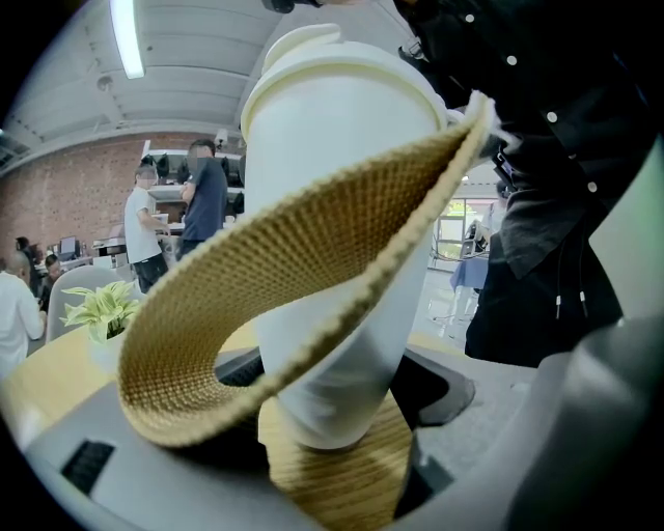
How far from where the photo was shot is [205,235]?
1.012 metres

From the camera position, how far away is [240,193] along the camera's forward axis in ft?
5.469

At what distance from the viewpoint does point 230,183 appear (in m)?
1.599

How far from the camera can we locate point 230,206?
167.1 centimetres

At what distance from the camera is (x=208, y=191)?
971mm

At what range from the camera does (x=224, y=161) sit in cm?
146.0

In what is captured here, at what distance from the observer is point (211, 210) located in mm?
1020
